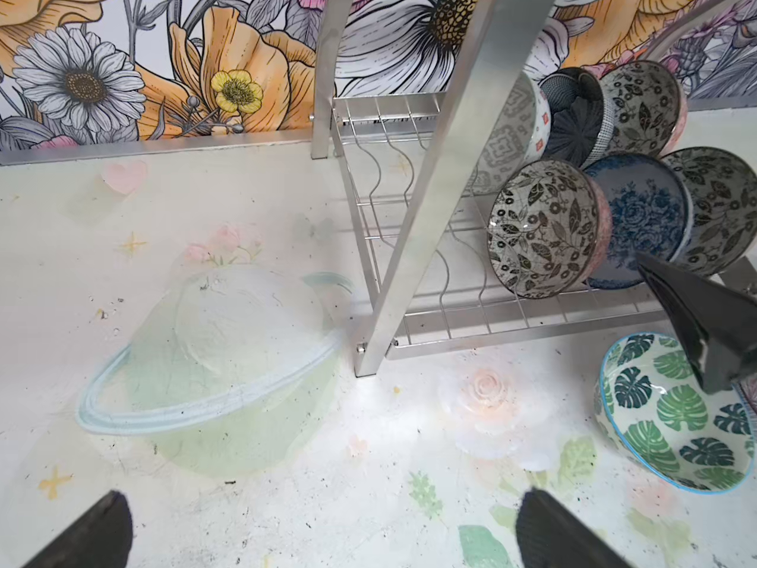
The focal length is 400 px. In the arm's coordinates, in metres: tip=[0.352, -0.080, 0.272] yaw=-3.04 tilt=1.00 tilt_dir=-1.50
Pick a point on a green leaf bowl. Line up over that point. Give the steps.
Green leaf bowl: at (672, 416)
Where the gripper would land: (308, 535)
Error right in the image: about 0.333 m
Error up in the image: about 0.085 m
Image right, in the arm's axes = (cos(yaw), sin(yaw)) = (cos(-3.04), sin(-3.04)) = (-0.995, -0.101)
Image up, in the arm's axes = (-sin(yaw), cos(yaw)) = (0.101, -0.995)
Move = error right * image right + error up * image up = 0.333 * (-0.995, -0.101) + 0.085 * (0.101, -0.995) = (-0.323, -0.118) m
New position = tip + move = (0.352, -0.080) + (-0.323, -0.118) = (0.029, -0.198) m
Length of the move = sqrt((-0.323)^2 + (-0.118)^2) = 0.344 m
Already lined up (within 0.02 m)? 0.344 >= 0.02, so no
